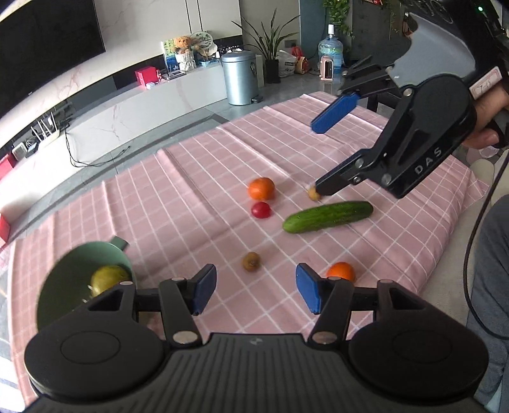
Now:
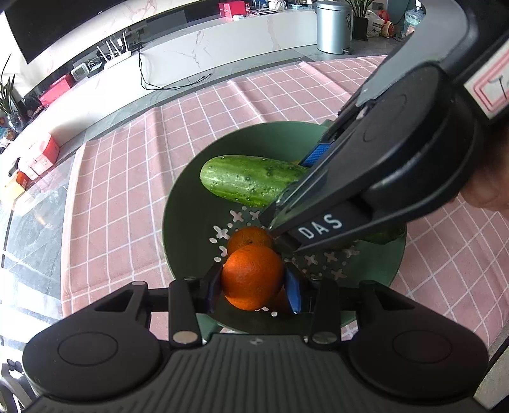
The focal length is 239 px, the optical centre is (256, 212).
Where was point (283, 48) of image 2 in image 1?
[195, 108]
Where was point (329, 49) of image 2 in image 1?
[238, 101]
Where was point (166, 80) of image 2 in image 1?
[91, 157]
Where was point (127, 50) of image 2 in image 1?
[57, 129]
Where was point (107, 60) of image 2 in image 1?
[41, 140]
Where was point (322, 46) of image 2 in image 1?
[231, 99]
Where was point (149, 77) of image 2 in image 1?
[76, 154]
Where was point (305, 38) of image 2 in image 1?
[215, 94]
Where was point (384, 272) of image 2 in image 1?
hidden
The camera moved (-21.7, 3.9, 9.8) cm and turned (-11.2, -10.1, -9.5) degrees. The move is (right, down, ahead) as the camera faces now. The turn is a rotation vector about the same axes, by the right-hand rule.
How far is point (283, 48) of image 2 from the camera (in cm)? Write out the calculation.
In image 1: (195, 108)
Lens distortion: too large to triangulate
Estimated depth ≈ 142.8 cm
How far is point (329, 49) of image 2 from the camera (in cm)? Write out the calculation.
In image 1: (238, 101)
Lens distortion: too large to triangulate
Estimated depth ≈ 134.2 cm
